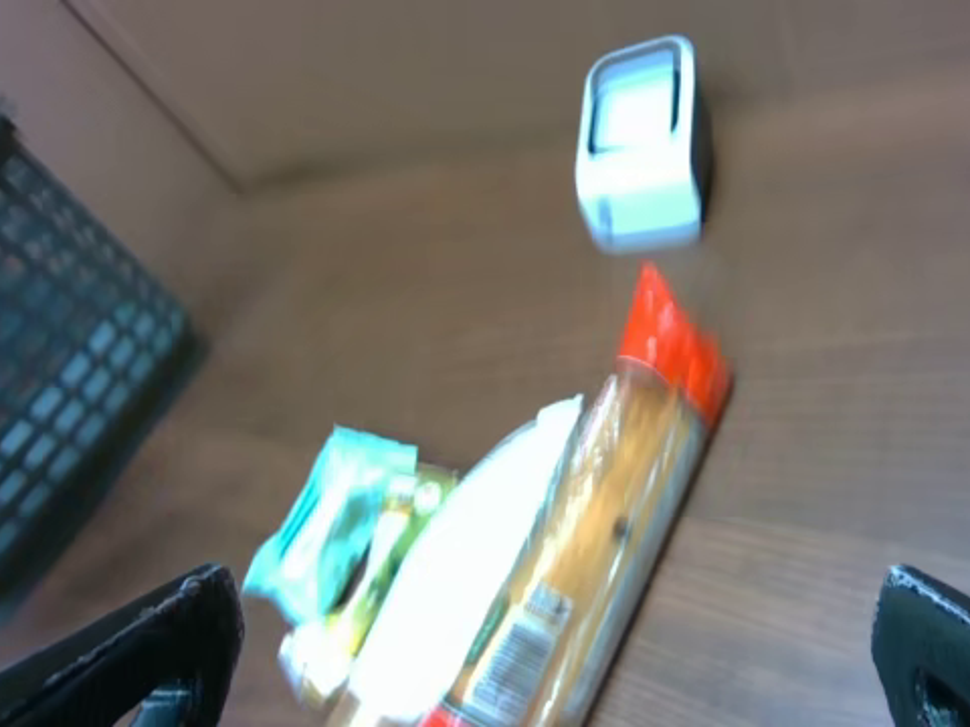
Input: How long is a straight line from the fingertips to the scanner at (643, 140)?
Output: 427 millimetres
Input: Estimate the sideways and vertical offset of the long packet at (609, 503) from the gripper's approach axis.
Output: right by 26 millimetres, down by 125 millimetres
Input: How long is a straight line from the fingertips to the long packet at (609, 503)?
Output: 229 millimetres
